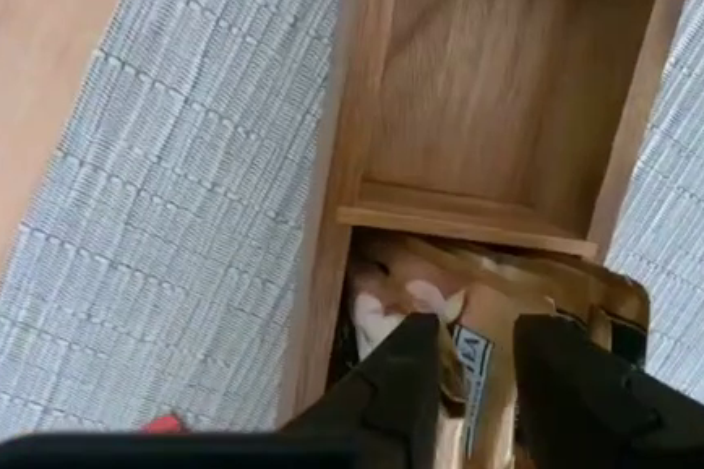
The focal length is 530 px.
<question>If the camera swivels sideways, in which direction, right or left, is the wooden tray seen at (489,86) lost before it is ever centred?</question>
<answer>Left</answer>
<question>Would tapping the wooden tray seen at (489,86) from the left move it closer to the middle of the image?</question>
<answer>No</answer>
